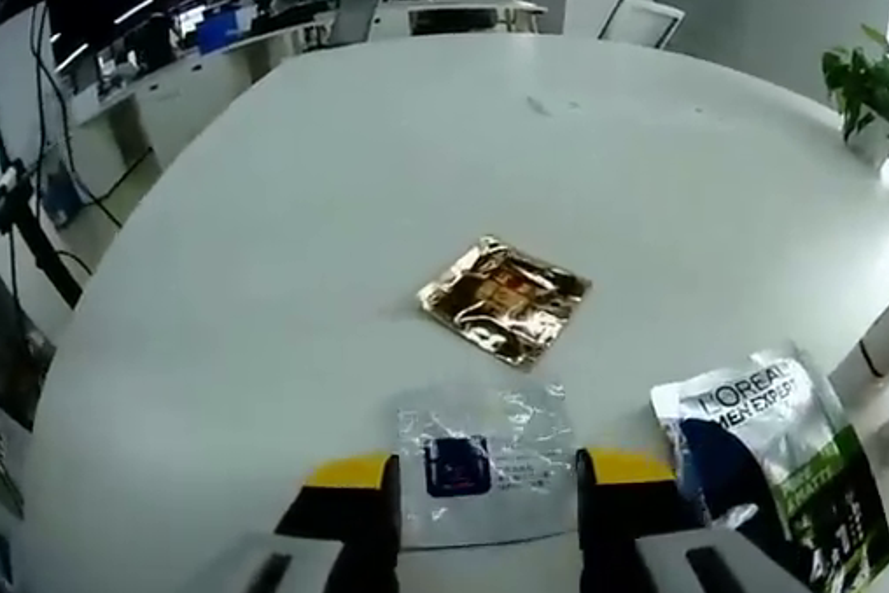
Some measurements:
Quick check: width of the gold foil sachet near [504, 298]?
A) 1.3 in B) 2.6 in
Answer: B) 2.6 in
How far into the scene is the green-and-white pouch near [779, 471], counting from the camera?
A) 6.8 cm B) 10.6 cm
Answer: B) 10.6 cm
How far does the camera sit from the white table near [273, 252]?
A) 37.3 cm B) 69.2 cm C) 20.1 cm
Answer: C) 20.1 cm
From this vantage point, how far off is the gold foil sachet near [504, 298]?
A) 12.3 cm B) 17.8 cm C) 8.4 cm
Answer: B) 17.8 cm
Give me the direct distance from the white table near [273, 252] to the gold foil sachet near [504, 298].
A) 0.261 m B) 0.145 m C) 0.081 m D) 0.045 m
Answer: B) 0.145 m
